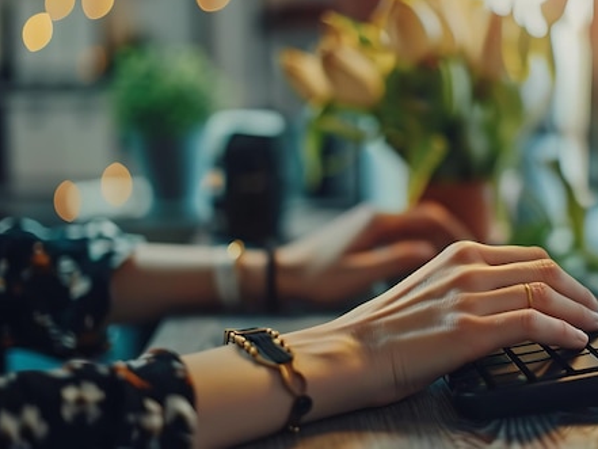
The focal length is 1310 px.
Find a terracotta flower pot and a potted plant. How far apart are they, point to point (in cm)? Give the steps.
Terracotta flower pot: at (467, 204), depth: about 127.5 cm
Potted plant: at (164, 115), depth: about 170.3 cm
Gap in the image plane: about 39.7 cm
Depth gap = 170.3 - 127.5 = 42.8 cm
Distance = sqrt(gap in the image plane^2 + depth gap^2) = sqrt(39.7^2 + 42.8^2) = 58.4 cm
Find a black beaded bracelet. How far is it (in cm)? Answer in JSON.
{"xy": [278, 360], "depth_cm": 81.4}
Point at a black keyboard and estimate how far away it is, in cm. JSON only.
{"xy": [556, 375], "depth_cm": 80.6}
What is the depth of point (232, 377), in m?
0.801
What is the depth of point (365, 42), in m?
1.285
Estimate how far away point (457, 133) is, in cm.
126.1
